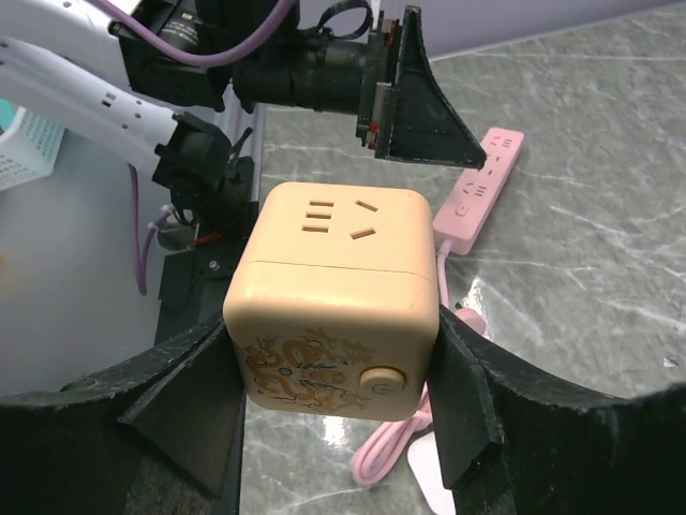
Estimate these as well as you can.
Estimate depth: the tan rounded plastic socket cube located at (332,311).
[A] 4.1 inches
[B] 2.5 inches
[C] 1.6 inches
A
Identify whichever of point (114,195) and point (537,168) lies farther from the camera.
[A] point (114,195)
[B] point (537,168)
A
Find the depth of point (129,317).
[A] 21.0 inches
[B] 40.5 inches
A
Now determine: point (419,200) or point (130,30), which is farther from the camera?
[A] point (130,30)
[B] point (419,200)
A
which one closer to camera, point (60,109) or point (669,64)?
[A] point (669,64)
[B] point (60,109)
B
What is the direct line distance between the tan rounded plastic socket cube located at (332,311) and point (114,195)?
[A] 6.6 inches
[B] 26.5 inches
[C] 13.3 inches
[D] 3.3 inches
B
